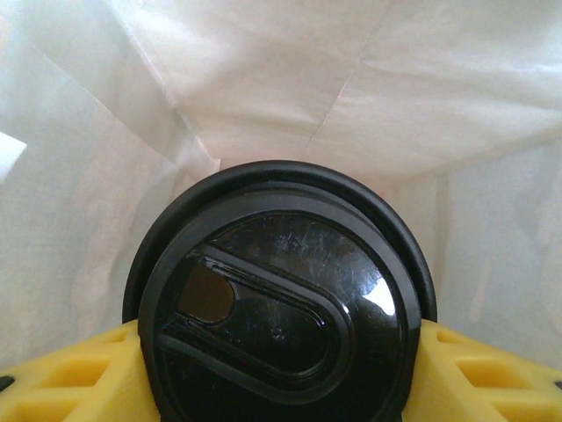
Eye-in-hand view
Operator: Kindly provide the distance between pixel (165, 278) and the coffee located at (281, 298).
Robot: 26mm
Operator: Kindly provide the distance between pixel (193, 364) and pixel (279, 382).
a. 20mm
b. 34mm
Robot: a
Operator: Kindly provide the distance between pixel (39, 381) and pixel (353, 243).
a. 236mm
b. 35mm
c. 125mm
d. 66mm
Robot: d
Operator: Kindly provide the distance between pixel (198, 331) and pixel (183, 369).
Robot: 9mm
Operator: Depth estimate for the coffee located at (281, 298), please.
a. 312mm
b. 74mm
c. 644mm
d. 152mm
Robot: b
Operator: the camera and pixel (279, 382) more than 100mm apart?
a. Yes
b. No
Robot: b
Operator: From the camera, how far is pixel (198, 331)?
a. 77mm
b. 130mm
c. 364mm
d. 217mm
Robot: a
Operator: Compute the depth of pixel (353, 243) in camera coordinates.
a. 45mm
b. 77mm
c. 228mm
d. 132mm
Robot: b
